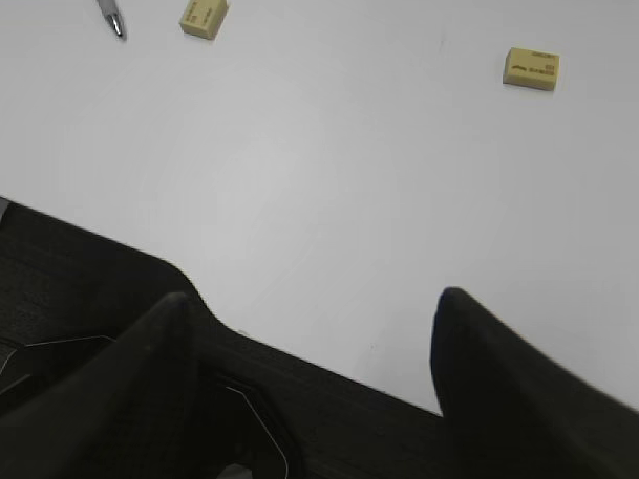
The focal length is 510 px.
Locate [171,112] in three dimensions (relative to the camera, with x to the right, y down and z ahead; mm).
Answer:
(-100, -86, 345)

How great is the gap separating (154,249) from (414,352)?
170 mm

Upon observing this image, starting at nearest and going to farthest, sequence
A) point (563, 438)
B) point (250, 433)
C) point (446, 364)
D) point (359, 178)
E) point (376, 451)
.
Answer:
point (563, 438), point (446, 364), point (359, 178), point (250, 433), point (376, 451)

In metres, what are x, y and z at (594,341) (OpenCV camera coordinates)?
(0.158, 0.059, 0.301)

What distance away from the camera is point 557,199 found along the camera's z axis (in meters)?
0.323

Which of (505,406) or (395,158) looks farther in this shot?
(395,158)

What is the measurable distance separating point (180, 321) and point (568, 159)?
297 millimetres

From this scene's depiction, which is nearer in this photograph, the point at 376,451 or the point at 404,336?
the point at 404,336

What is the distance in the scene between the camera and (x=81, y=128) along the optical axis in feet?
1.129

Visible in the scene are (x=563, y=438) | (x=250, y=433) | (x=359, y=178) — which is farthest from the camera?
(x=250, y=433)

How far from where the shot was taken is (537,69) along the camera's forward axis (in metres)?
0.334

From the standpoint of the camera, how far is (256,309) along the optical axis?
31.2 centimetres

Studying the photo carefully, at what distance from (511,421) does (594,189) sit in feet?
0.944

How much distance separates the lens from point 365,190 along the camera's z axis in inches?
12.90

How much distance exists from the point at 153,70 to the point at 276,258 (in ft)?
0.522

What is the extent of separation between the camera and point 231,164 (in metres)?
0.335

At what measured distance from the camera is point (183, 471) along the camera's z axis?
67.4 centimetres

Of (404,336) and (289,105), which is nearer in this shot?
(404,336)

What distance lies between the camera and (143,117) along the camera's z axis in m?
0.345

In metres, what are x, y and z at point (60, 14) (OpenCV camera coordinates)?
(-0.185, -0.162, 0.366)

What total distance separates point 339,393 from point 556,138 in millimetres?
748

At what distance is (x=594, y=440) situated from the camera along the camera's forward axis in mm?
66

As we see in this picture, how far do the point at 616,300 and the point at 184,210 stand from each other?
26.7cm
